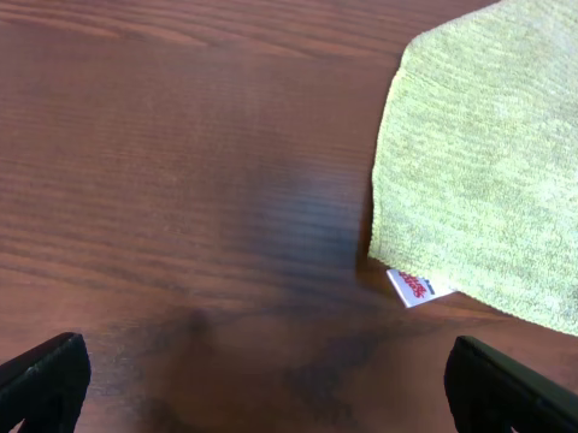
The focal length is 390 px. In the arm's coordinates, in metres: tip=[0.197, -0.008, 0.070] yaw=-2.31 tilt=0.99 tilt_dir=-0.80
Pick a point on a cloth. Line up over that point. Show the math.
Cloth: pixel (511, 164)
Going straight down, the gripper lands at: (242, 393)
Gap right in the image ~ 0.164 m
Gap up in the image ~ 0.135 m
Image right, in the arm's axes = (cos(yaw), sin(yaw)) = (cos(-2.31), sin(-2.31)) = (-0.674, -0.739)
Image up, in the arm's axes = (-sin(yaw), cos(yaw)) = (0.739, -0.674)
Move = gap right * image right + gap up * image up = 0.164 * (-0.674, -0.739) + 0.135 * (0.739, -0.674) = (-0.011, -0.212) m
Goal = tip + move = (0.197, -0.008) + (-0.011, -0.212) = (0.186, -0.220) m
Length of the move = sqrt((-0.011)**2 + (-0.212)**2) = 0.212 m
Lined up before the move (within 0.02 m)? 0.212 >= 0.02, so no
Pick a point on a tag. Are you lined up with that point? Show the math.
Tag: pixel (414, 289)
Going straight down, the gripper lands at: (242, 393)
Gap right in the image ~ 0.086 m
Gap up in the image ~ 0.051 m
Image right, in the arm's axes = (cos(yaw), sin(yaw)) = (cos(-2.31), sin(-2.31)) = (-0.674, -0.739)
Image up, in the arm's axes = (-sin(yaw), cos(yaw)) = (0.739, -0.674)
Move = gap right * image right + gap up * image up = 0.086 * (-0.674, -0.739) + 0.051 * (0.739, -0.674) = (-0.020, -0.098) m
Goal = tip + move = (0.197, -0.008) + (-0.020, -0.098) = (0.177, -0.106) m
Length of the move = sqrt((-0.020)**2 + (-0.098)**2) = 0.100 m
Lined up (within 0.02 m)? 0.100 >= 0.02, so no
